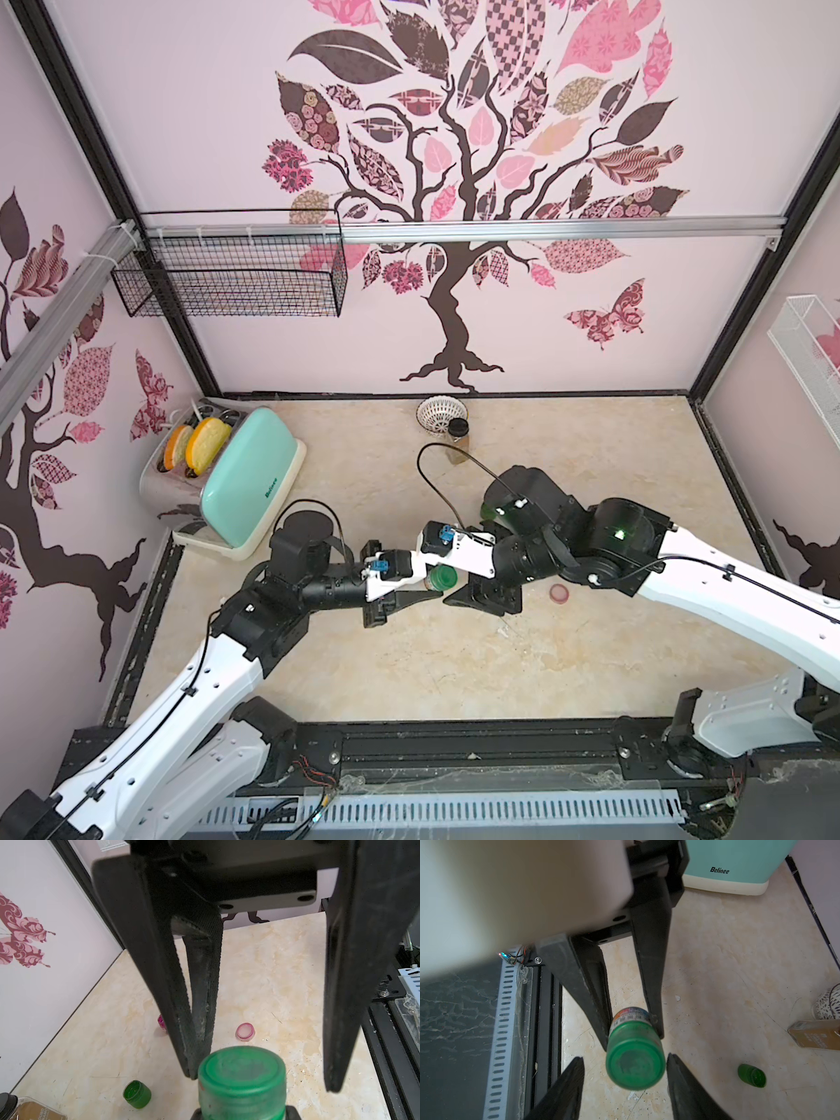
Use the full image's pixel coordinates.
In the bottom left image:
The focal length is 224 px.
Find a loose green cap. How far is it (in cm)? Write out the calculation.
Pixel: (137, 1094)
Opposite edges: (127, 1085), (147, 1103)
Size in the image = √((147 - 127)² + (1103 - 1085)²) = 27 px
Real size ≈ 4.4 cm
Distance from the camera = focal length · real size / size in the image = 224 · 4.4 / 27 = 36.5 cm
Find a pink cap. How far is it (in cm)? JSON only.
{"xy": [245, 1032], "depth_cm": 42.1}
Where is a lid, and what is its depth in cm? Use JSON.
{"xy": [242, 1071], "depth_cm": 8.3}
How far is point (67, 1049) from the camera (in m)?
0.521
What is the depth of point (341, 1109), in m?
0.298
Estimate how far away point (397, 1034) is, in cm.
35.5
